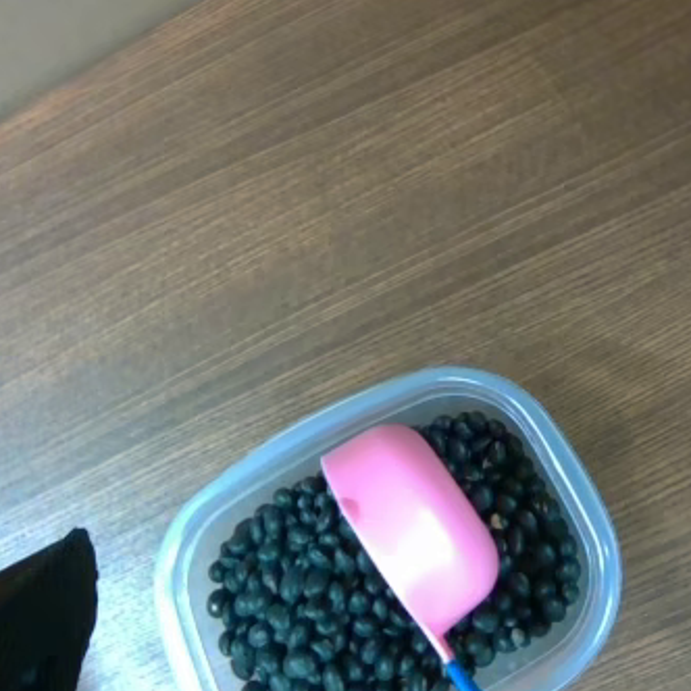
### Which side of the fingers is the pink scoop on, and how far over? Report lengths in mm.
Left 7 millimetres.

